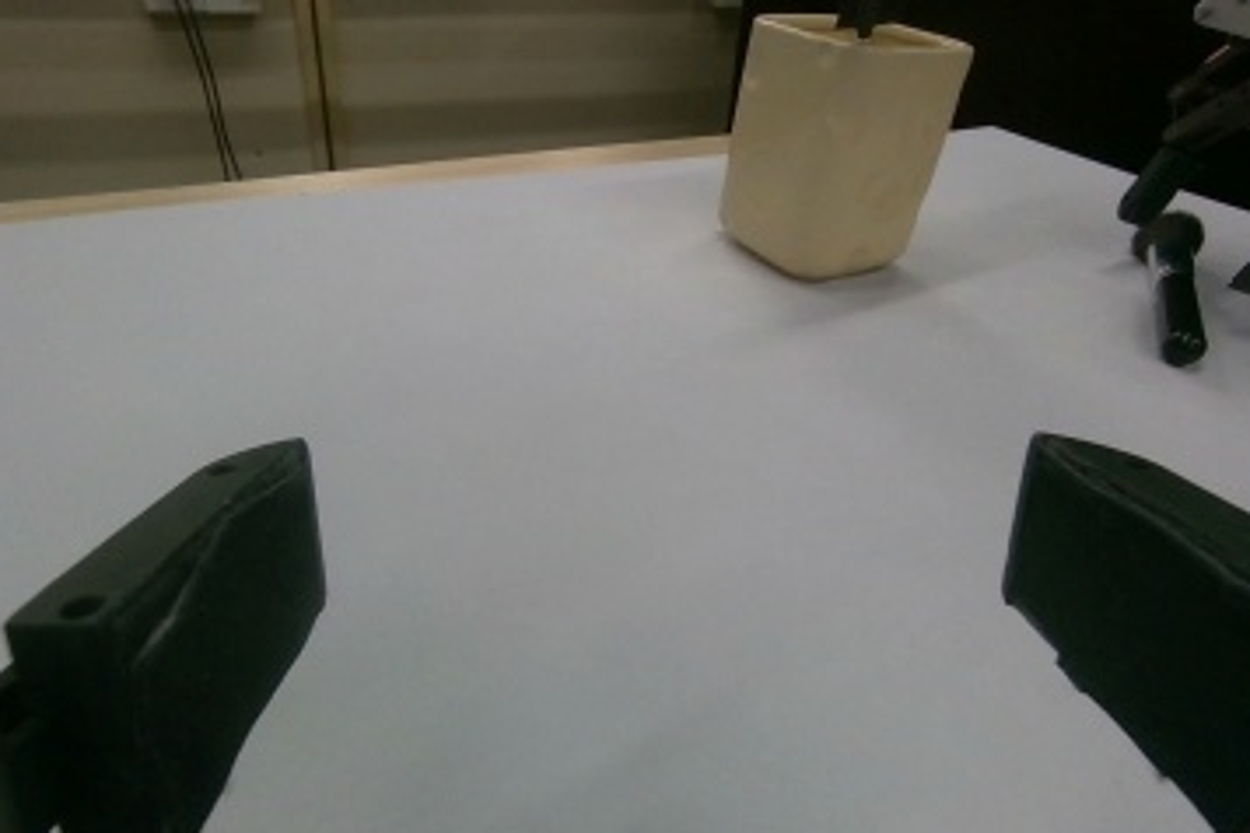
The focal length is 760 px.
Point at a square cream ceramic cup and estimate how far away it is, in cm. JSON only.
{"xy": [849, 99], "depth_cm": 32.1}
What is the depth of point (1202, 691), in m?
0.07
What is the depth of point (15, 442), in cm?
23.6
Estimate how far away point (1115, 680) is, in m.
0.08
